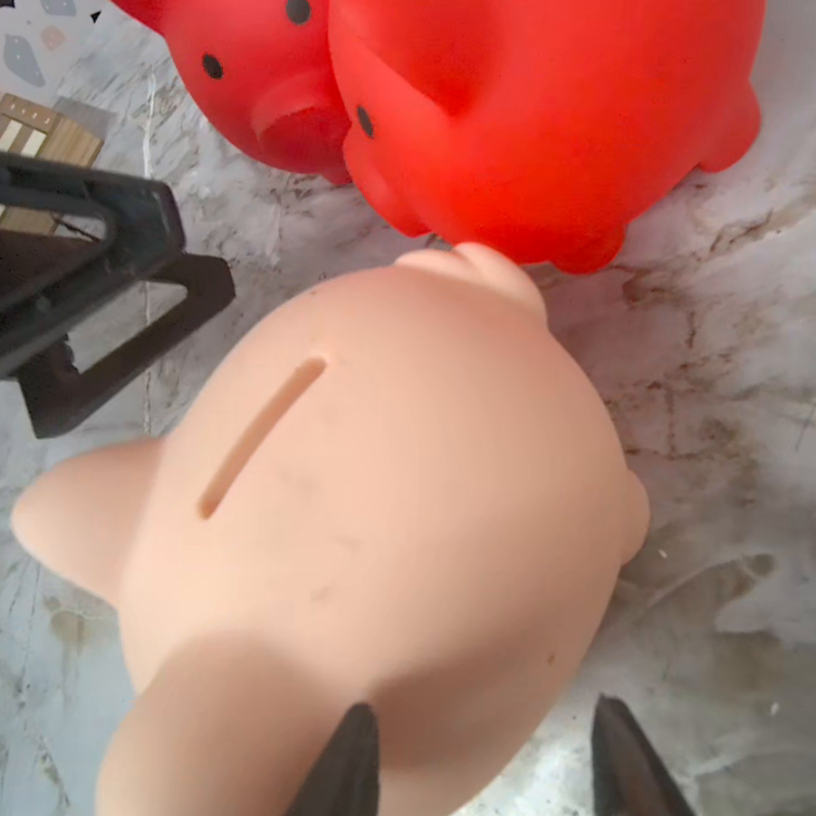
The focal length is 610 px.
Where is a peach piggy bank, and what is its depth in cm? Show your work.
Location: (374, 532)
Edge pixels: (210, 380), (460, 804)
Size in pixels = sqrt((460 - 210)^2 + (804 - 380)^2) = 492 px
Real size ≈ 8.7 cm
Distance from the camera = focal length * real size / size in pixels = 610 * 8.7 / 492 = 10.8 cm
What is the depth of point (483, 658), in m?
0.10
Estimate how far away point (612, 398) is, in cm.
18.4
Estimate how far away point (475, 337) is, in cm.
11.0
